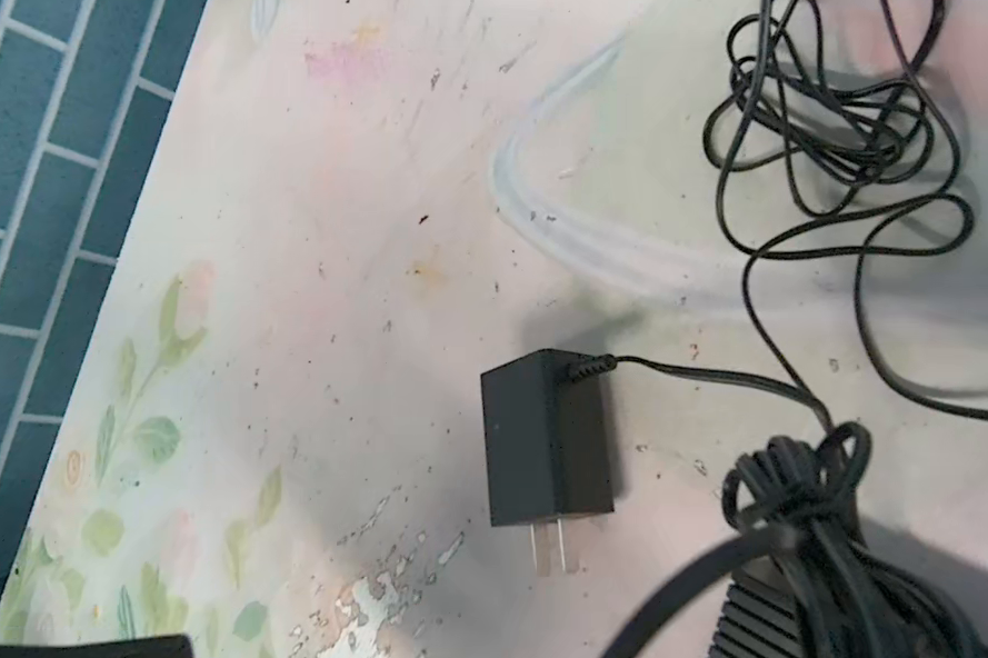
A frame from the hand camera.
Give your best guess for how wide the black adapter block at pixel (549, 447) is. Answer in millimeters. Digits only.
41

